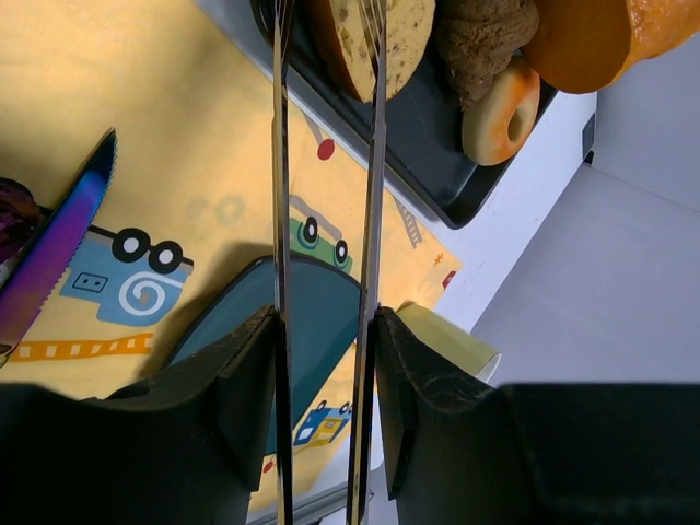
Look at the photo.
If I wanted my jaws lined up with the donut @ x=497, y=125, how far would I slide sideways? That's 12.9 cm to the right.
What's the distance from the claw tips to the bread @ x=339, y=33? 13.9 cm away.
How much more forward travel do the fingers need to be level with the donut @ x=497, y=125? 22.7 cm from the fingertips.
